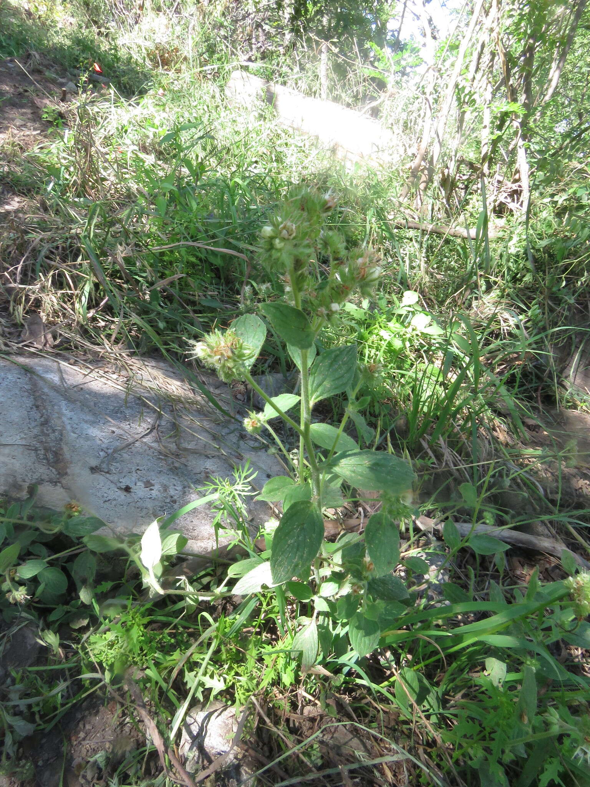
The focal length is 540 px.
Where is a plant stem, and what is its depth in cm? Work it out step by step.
Position in the image: (270, 402)
Edge pixels: (244, 373), (300, 433)
Span in pixels = √((300 − 244)² + (433 − 373)²) = 82 px
Physical span ≈ 6.7 cm
Depth = focal length × physical span ÷ span in pixels = 540 × 6.7 ÷ 82 = 44.1 cm
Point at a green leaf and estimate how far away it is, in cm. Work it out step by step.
Position in the image: (296, 541)
Edge pixels: (279, 583), (310, 501)
Span in pixels = √((310 − 279)² + (583 − 501)²) = 88 px
Physical span ≈ 7.5 cm
Depth = focal length × physical span ÷ span in pixels = 540 × 7.5 ÷ 88 = 46.0 cm
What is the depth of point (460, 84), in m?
1.306
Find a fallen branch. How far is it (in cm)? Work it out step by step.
Position in the image: (440, 229)
Edge pixels: (391, 221), (496, 236)
Span in pixels = √((496 − 391)² + (236 − 221)²) = 106 px
Physical span ≈ 23.4 cm
Depth = focal length × physical span ÷ span in pixels = 540 × 23.4 ÷ 106 = 119.2 cm
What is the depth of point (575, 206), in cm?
118.2
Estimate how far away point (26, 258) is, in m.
0.932
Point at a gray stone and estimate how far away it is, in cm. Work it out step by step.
Position in the image: (214, 744)
Edge pixels: (195, 707), (236, 784)
Span in pixels = √((236 − 195)² + (784 − 707)²) = 87 px
Physical span ≈ 8.6 cm
Depth = focal length × physical span ÷ span in pixels = 540 × 8.6 ÷ 87 = 53.4 cm
